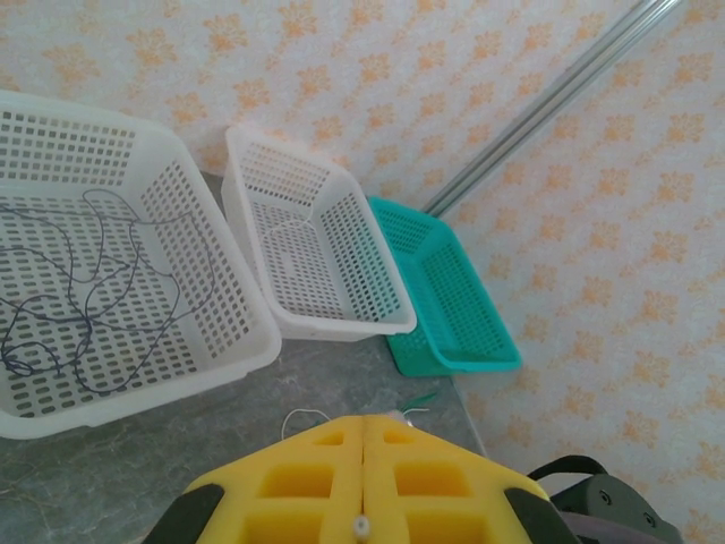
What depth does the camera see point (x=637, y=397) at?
68.3 centimetres
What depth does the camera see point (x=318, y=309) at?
69.8 centimetres
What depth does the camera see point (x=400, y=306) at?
68.7 centimetres
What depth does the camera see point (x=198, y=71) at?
59.5 centimetres
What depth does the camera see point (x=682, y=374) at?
64.5 centimetres
